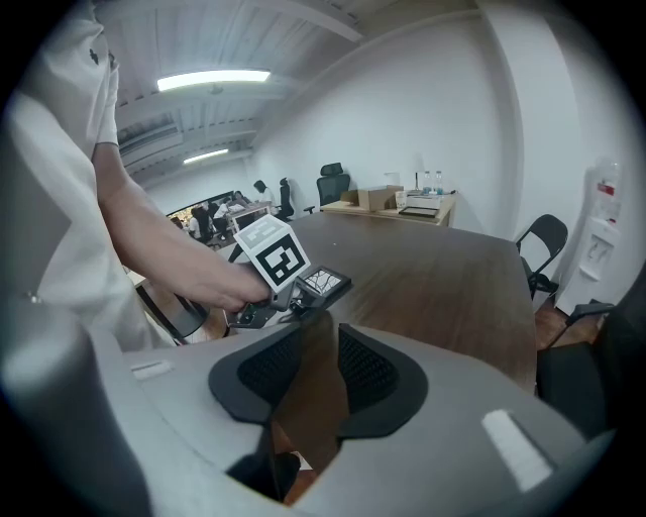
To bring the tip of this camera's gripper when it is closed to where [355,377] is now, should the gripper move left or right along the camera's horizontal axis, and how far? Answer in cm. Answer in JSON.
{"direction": "right", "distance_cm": 2.8}

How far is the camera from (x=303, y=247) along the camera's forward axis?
0.575 m

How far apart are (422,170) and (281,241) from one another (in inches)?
56.72

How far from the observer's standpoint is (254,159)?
3.553 metres

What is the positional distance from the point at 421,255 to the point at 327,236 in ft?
1.210

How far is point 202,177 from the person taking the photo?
349.6cm

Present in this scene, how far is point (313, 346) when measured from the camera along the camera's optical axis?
224 mm

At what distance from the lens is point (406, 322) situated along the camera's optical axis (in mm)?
230

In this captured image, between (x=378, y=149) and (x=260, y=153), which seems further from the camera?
(x=260, y=153)

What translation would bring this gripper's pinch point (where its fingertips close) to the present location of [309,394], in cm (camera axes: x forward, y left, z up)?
(5.4, 1.2, -12.9)

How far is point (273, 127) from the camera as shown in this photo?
2492 mm

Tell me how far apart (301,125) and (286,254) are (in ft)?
9.041

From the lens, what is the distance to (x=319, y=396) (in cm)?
15.6

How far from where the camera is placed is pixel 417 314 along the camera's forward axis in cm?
23.8

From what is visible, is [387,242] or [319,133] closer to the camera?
[387,242]

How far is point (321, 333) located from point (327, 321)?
0.088 ft

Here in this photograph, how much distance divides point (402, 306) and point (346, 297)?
11.2 cm

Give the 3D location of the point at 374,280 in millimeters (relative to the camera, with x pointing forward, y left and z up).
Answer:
(342, -119, -57)

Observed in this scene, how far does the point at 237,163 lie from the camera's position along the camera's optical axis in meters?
3.868

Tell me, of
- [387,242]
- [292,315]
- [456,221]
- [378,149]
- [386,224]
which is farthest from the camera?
[378,149]

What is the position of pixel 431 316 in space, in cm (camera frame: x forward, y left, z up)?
(22.6, -19.0, -10.7)

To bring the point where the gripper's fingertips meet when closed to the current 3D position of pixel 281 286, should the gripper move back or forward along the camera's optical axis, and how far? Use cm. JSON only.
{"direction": "forward", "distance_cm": 8.7}

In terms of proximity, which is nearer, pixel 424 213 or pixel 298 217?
pixel 424 213

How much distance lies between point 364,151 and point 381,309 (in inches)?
72.54

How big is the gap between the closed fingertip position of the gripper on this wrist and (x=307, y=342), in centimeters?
15.7

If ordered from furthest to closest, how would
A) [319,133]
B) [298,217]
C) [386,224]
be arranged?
[298,217], [319,133], [386,224]

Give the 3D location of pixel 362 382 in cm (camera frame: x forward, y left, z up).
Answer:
(7.6, -2.4, -7.7)
